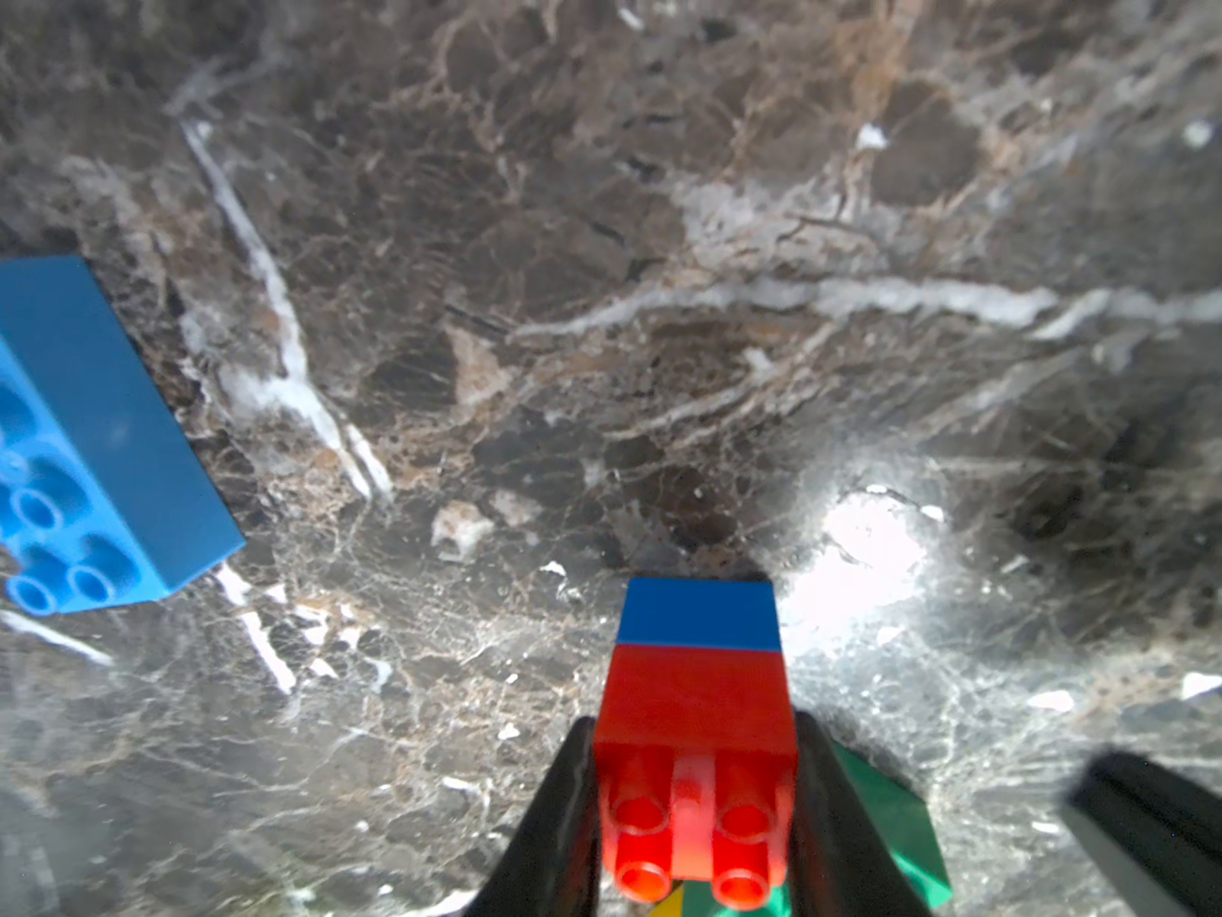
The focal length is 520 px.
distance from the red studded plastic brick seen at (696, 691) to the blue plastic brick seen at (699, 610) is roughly 0.019 m
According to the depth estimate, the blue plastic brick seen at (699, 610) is 0.104 m from the camera.
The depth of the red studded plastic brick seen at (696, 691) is 0.087 m.
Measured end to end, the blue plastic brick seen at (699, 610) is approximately 0.031 m.
